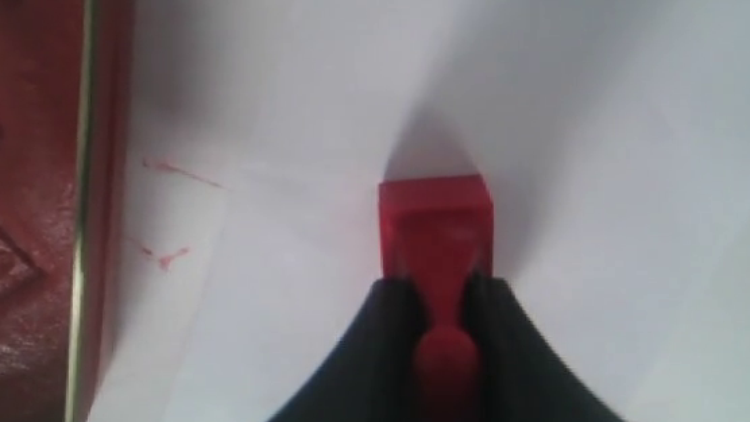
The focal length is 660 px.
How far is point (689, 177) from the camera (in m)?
0.138
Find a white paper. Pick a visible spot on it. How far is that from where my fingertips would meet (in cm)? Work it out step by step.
Where the fingertips would meet: pixel (438, 327), depth ≈ 12.0 cm
White paper: pixel (588, 31), depth ≈ 12.6 cm
Forward = object depth − fingertip depth = 12.6 − 12.0 = 0.6 cm
Right of the fingertips ≈ 2.8 cm
Down from the fingertips ≈ -5.4 cm
Straight-line distance = √(forward² + right² + down²) = √(0.6² + 2.8² + (-5.4)²) = 6.1 cm
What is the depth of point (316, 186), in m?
0.129
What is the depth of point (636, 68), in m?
0.129
